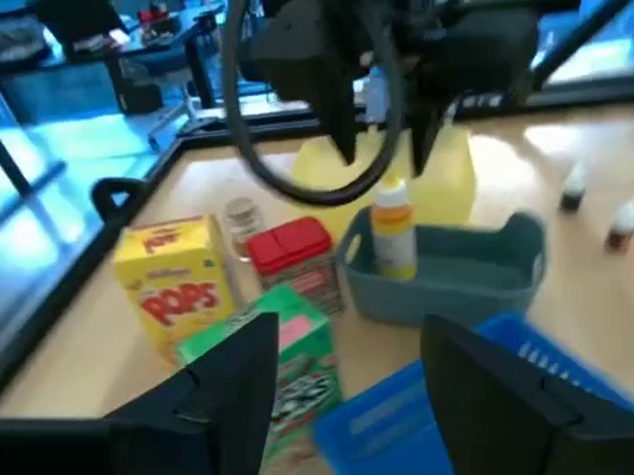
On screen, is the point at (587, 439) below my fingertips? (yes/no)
yes

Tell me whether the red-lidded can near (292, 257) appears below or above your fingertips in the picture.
above

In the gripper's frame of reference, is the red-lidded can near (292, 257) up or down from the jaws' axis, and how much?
down: 6.5 cm

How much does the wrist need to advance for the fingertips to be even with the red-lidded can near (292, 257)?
approx. 22.8 cm

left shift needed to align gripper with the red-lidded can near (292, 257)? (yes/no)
yes

